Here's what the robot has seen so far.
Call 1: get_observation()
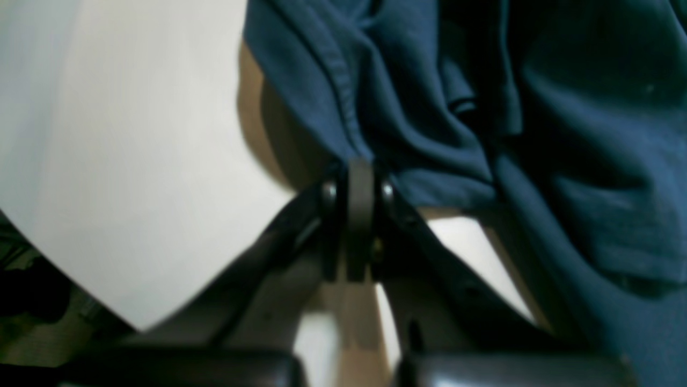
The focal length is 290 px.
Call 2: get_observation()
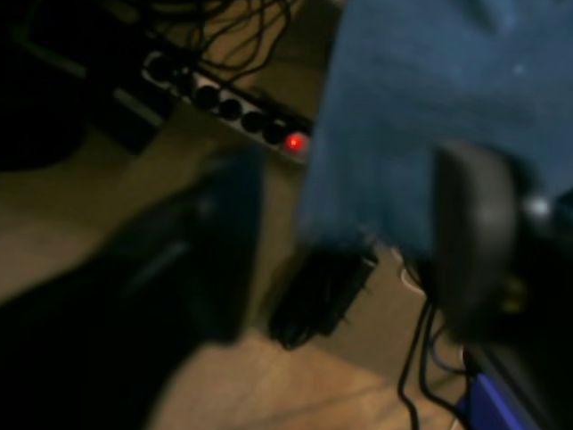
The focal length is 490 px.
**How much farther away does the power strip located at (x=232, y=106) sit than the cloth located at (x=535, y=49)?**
~64.4 centimeters

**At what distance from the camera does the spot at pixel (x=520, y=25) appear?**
~15.9 centimeters

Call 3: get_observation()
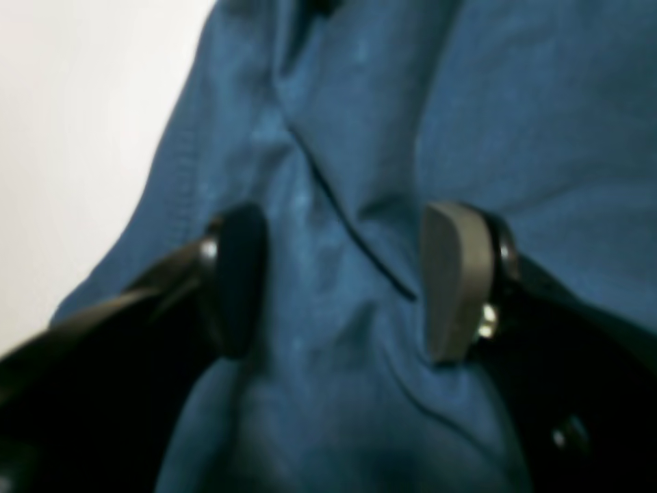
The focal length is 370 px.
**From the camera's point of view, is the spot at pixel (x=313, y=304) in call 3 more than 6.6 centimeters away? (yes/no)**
yes

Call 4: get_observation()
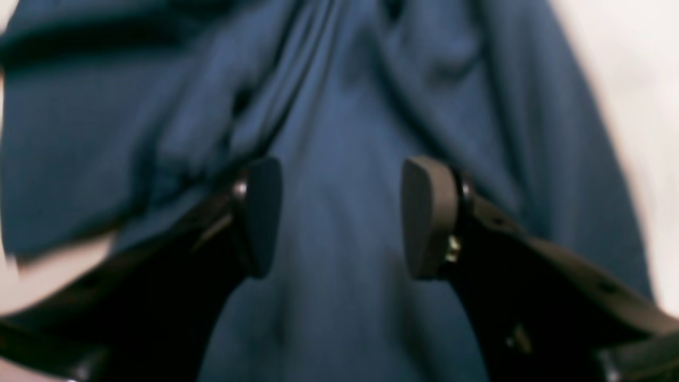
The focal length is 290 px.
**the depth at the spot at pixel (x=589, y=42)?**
~20.4 centimeters

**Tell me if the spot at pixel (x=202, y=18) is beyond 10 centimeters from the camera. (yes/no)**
yes

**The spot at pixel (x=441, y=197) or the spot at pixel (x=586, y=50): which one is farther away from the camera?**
the spot at pixel (x=586, y=50)

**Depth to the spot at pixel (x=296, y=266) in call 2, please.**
~101.0 centimeters

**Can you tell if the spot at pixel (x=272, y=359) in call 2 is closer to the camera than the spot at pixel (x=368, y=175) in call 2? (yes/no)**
no

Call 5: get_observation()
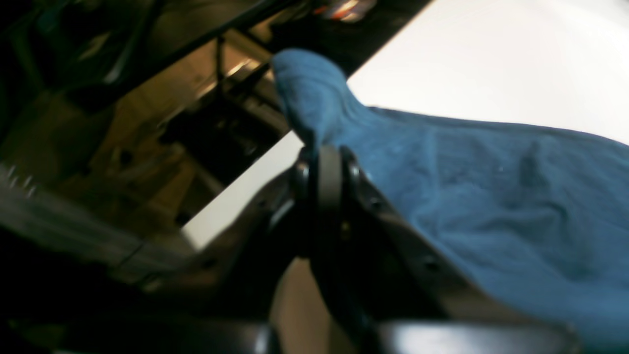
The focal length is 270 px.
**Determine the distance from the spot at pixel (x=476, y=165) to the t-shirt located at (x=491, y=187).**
~2.4 centimeters

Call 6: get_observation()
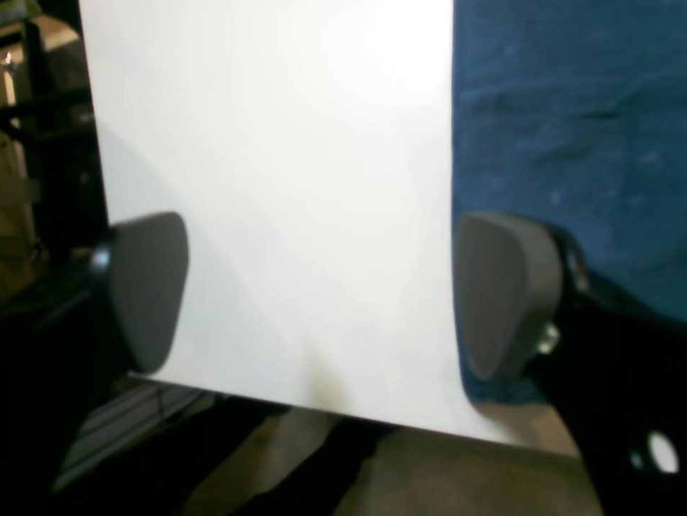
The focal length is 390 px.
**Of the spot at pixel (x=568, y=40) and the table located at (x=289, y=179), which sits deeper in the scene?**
the table located at (x=289, y=179)

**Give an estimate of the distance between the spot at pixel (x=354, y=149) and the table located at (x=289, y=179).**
~4.2 centimeters

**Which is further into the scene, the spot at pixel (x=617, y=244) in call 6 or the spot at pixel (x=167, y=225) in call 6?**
the spot at pixel (x=617, y=244) in call 6

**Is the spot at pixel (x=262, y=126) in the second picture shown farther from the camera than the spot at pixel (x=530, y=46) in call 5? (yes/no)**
yes

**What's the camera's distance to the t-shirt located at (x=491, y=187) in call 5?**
~24.8 centimeters

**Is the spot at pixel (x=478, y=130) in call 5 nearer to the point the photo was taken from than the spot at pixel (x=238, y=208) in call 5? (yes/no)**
yes

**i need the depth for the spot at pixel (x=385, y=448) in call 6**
~106.7 centimeters

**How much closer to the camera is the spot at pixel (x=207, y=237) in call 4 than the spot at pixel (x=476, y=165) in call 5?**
18.3 centimeters

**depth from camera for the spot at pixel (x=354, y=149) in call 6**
~20.7 centimeters

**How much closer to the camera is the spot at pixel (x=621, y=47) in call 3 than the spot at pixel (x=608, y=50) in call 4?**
9.5 centimeters

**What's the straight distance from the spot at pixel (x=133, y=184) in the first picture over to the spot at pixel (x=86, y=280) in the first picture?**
~3.9 centimeters

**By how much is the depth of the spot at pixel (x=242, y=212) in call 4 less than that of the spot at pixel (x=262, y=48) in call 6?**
13.9 centimeters

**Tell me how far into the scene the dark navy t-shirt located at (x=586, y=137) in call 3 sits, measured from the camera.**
~10.8 centimeters

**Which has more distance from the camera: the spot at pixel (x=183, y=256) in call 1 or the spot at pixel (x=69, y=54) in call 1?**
the spot at pixel (x=69, y=54) in call 1

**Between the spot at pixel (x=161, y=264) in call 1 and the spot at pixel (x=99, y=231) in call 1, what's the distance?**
~2.9 centimeters

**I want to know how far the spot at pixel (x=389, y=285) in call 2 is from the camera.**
~104.4 centimeters

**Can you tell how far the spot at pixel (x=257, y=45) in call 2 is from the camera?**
~82.2 centimeters

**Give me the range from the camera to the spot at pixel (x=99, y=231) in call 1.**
~11.2 centimeters

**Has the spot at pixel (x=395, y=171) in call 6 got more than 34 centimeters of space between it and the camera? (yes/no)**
no

